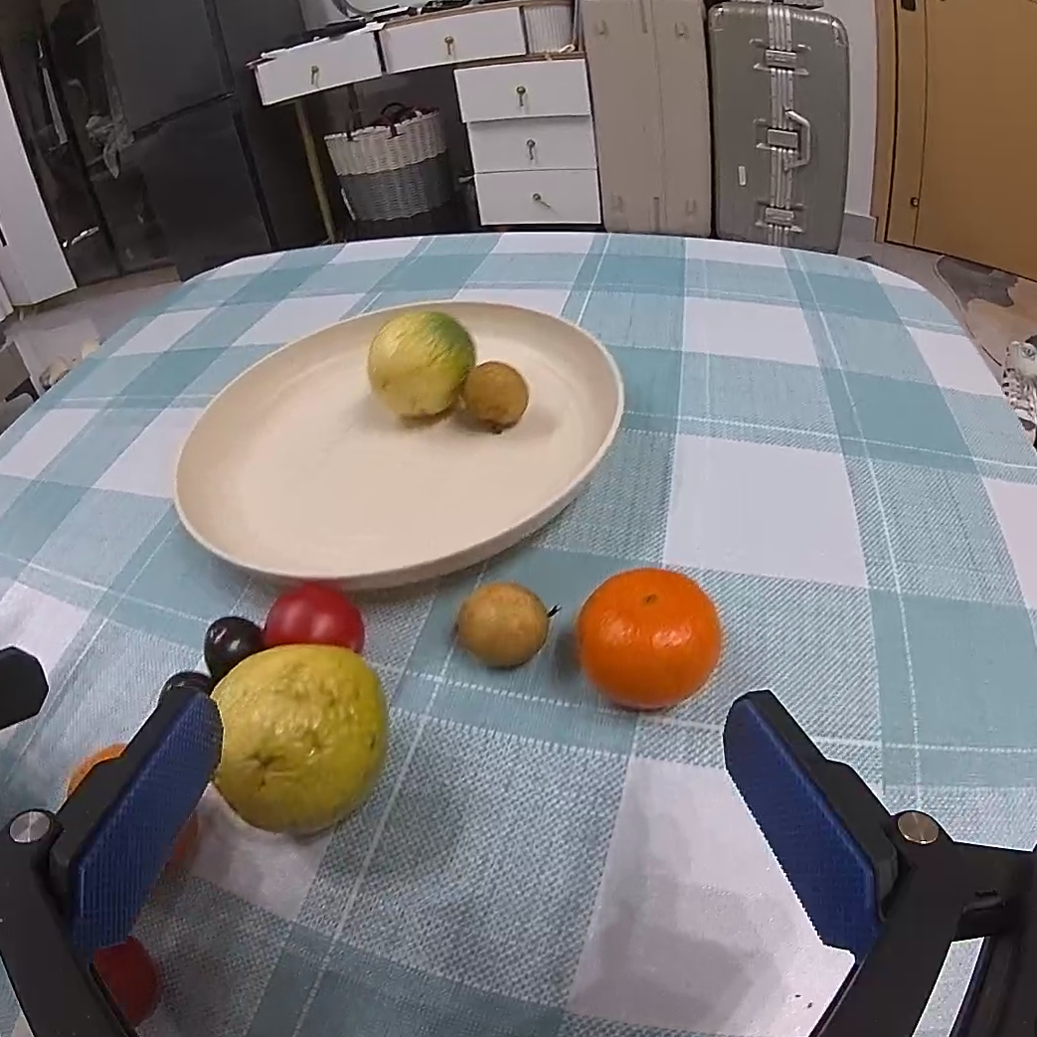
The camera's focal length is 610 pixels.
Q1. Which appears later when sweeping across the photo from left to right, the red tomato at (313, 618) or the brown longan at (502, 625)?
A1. the brown longan

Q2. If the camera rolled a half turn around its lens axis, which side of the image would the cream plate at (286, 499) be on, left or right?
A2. right

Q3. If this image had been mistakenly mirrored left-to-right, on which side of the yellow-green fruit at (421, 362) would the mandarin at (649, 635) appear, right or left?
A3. left

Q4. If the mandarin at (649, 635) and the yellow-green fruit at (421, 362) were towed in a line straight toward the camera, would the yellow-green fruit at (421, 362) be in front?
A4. no

